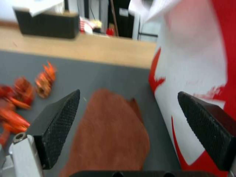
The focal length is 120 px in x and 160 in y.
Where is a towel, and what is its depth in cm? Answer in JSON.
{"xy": [110, 133], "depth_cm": 19.3}
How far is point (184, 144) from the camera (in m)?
0.17
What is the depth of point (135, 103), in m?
0.28
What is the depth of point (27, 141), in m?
0.06
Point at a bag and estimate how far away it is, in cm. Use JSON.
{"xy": [194, 64], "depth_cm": 14.5}
